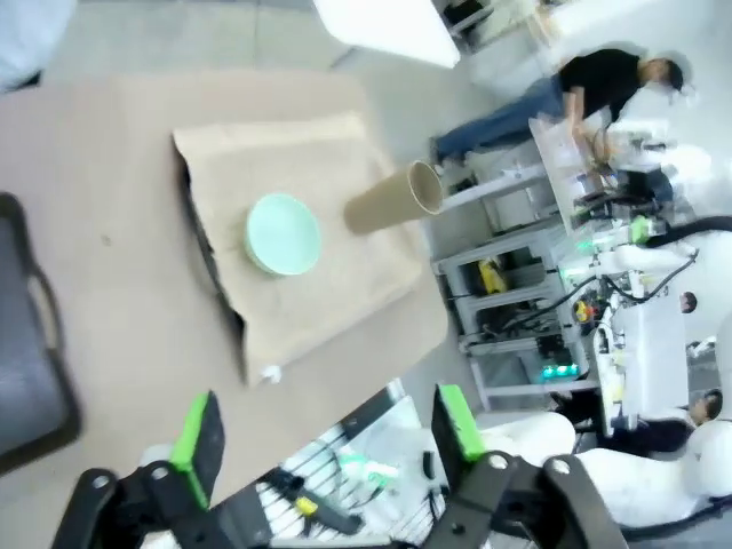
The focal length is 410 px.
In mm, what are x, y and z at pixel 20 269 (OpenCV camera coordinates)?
(-381, -12, 345)

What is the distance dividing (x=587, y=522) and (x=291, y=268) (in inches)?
19.70

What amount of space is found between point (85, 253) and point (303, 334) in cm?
31.8

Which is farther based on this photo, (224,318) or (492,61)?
(492,61)

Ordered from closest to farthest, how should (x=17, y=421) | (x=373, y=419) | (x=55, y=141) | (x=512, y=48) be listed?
1. (x=17, y=421)
2. (x=55, y=141)
3. (x=373, y=419)
4. (x=512, y=48)

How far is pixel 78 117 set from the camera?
16.38 inches

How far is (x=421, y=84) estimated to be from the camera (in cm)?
281.1

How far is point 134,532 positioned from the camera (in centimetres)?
8.4

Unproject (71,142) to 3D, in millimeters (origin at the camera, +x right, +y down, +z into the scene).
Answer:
(-367, -173, 408)

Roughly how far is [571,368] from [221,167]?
2538 mm

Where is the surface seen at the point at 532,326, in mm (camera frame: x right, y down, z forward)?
(917, 252, 2143)

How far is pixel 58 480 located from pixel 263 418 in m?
0.29

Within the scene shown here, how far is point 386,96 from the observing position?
97.61 inches

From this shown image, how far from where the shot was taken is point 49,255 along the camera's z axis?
0.38 meters

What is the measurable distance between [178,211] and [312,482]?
1.772 ft

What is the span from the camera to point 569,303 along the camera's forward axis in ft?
6.31

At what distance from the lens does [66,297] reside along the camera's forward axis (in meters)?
0.38

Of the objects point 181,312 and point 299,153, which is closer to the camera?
point 181,312

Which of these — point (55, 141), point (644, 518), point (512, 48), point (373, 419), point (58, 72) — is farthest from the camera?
point (512, 48)

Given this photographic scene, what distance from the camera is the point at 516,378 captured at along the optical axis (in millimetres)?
2788

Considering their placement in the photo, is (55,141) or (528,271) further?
(528,271)

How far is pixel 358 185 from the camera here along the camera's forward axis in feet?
2.41

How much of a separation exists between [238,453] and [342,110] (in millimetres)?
626
